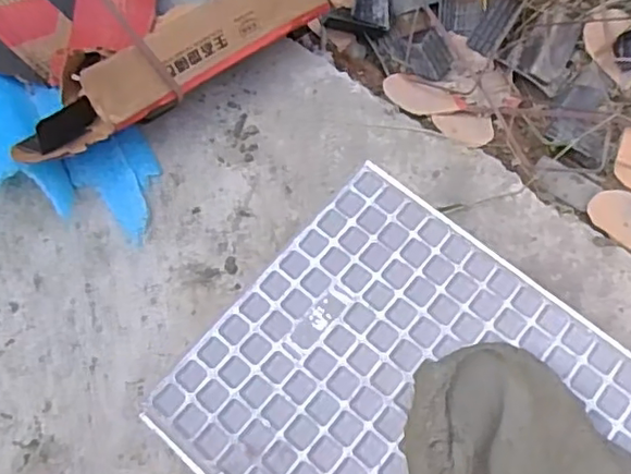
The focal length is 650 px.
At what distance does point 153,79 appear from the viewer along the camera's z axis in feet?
2.373

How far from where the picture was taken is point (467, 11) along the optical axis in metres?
0.903

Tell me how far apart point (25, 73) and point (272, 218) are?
356 mm

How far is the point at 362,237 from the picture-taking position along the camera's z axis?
595 millimetres

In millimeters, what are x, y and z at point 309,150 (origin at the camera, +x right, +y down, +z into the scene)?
(-7, -103, 787)

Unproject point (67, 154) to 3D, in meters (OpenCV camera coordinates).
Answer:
(-0.273, -0.091, 0.736)

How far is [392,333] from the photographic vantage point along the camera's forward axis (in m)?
0.560

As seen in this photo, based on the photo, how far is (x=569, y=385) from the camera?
1.730ft

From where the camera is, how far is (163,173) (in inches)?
31.03

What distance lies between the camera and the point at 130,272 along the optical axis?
2.444ft

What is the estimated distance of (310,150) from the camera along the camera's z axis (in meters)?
0.786

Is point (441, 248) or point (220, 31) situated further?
point (220, 31)

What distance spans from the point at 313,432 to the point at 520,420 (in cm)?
16.8

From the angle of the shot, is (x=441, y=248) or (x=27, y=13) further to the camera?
(x=27, y=13)

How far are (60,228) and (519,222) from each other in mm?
528

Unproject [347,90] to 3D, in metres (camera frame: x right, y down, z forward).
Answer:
(0.041, -0.182, 0.815)

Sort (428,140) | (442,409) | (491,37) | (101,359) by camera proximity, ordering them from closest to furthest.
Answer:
(442,409) < (101,359) < (428,140) < (491,37)

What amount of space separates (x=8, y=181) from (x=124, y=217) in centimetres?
14.2

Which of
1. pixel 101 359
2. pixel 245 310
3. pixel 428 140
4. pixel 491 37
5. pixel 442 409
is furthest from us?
pixel 491 37

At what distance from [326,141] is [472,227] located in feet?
0.668

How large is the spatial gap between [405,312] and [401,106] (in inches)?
13.68

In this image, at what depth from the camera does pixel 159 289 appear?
73.4cm

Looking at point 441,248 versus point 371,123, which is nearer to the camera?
point 441,248
